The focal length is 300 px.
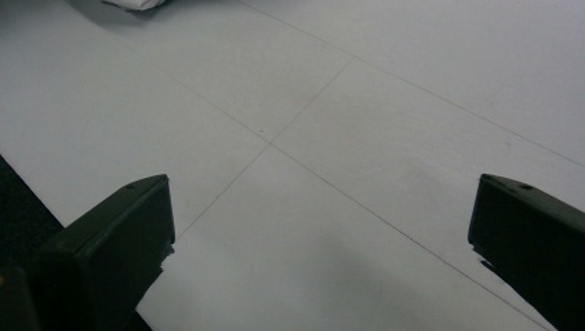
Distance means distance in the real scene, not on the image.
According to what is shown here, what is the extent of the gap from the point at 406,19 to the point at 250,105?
0.463 feet

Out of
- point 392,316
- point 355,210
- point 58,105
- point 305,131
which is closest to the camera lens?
point 392,316

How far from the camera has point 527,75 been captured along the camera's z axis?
0.200 metres

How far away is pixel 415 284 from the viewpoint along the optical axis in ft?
0.465

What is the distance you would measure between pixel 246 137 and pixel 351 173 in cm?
6.8

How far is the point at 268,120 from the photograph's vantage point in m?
0.193

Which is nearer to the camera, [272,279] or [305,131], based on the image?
[272,279]

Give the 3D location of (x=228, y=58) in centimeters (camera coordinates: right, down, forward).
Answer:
(-4.7, -7.9, 22.1)

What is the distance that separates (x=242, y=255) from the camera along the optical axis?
0.153 m

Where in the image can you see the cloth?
(138,3)

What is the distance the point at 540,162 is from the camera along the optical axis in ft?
0.554

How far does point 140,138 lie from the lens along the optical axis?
0.191m

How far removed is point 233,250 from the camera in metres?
0.155

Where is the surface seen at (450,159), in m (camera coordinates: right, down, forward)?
(0.092, -0.003, 0.173)

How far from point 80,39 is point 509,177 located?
1.047 ft

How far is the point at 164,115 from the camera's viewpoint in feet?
0.652

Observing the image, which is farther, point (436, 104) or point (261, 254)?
point (436, 104)

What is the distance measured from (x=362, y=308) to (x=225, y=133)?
12.5cm
